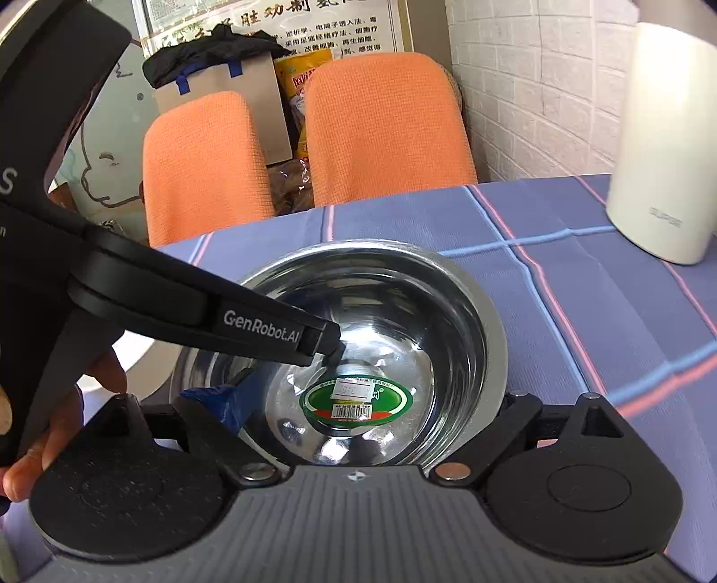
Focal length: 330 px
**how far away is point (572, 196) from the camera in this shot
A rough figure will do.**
Maybe 31 cm.

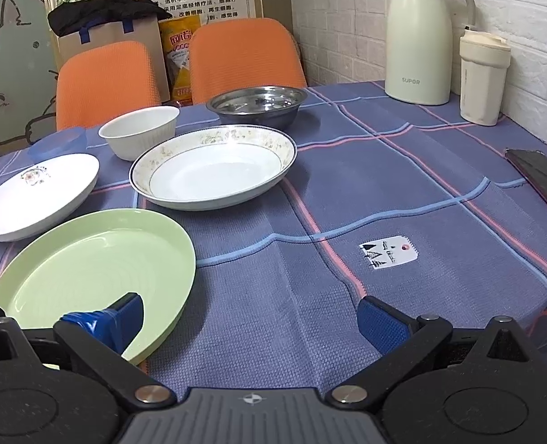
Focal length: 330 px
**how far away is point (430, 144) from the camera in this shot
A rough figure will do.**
Maybe 39 cm.

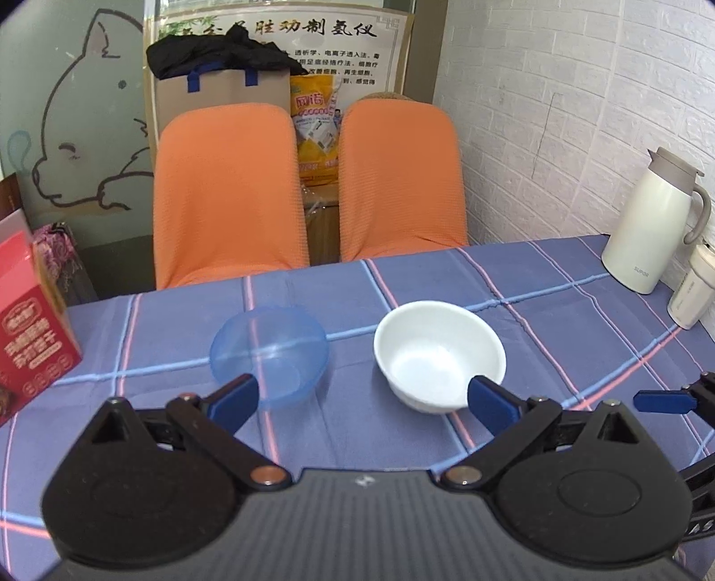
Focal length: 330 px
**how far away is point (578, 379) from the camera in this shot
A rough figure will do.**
Maybe 32 cm.

